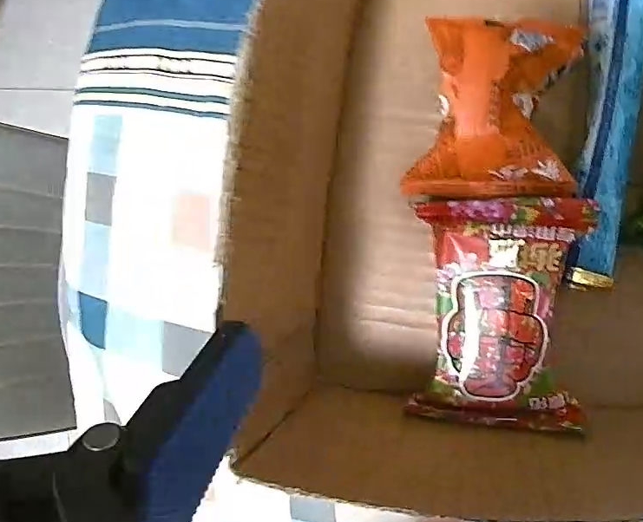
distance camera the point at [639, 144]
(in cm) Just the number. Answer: 22.2
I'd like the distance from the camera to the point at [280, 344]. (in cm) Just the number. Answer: 22.0
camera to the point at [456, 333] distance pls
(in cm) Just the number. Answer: 22.3
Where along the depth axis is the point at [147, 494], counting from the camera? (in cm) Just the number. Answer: 7.5
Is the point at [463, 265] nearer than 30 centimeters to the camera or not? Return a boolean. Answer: True
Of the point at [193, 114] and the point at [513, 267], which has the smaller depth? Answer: point at [513, 267]
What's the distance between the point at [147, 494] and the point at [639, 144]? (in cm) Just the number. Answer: 25.2
